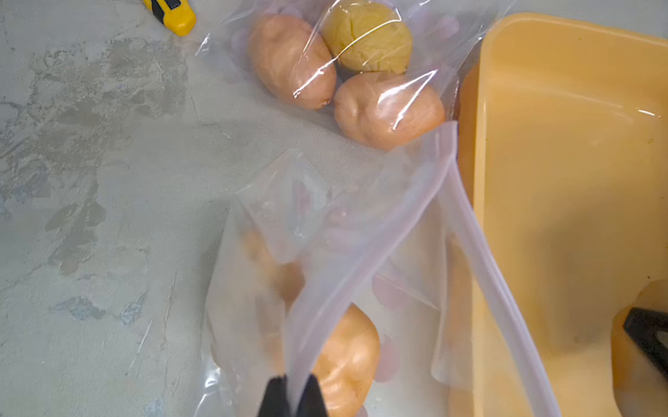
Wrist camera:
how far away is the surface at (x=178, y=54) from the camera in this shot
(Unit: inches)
14.0
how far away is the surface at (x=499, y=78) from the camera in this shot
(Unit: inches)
15.9
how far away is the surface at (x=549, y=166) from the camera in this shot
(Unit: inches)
15.6
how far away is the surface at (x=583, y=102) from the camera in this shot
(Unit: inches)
16.6
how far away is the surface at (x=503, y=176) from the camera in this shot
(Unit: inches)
15.2
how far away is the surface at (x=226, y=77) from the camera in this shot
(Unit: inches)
14.1
